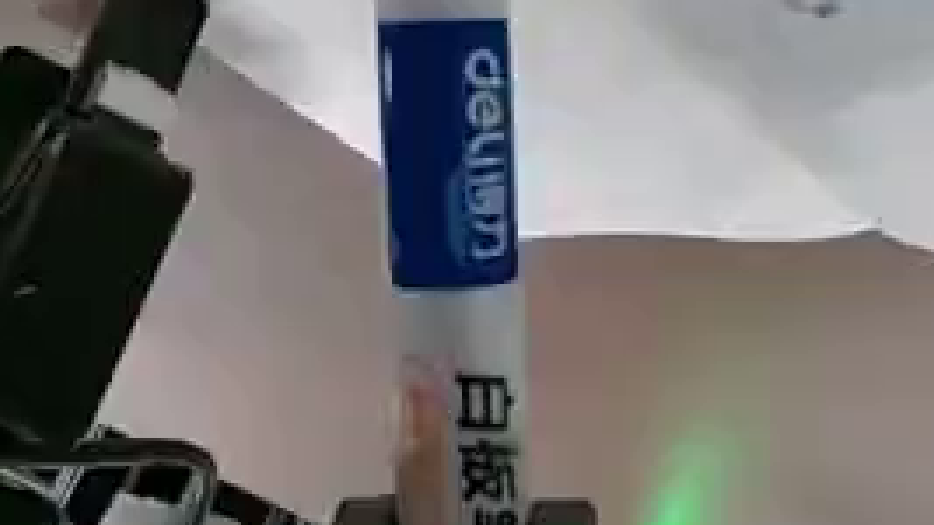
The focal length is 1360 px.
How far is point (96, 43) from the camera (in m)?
0.295
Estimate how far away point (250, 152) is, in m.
0.403
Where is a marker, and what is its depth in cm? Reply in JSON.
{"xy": [442, 5], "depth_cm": 13.6}
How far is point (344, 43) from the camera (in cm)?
29.3
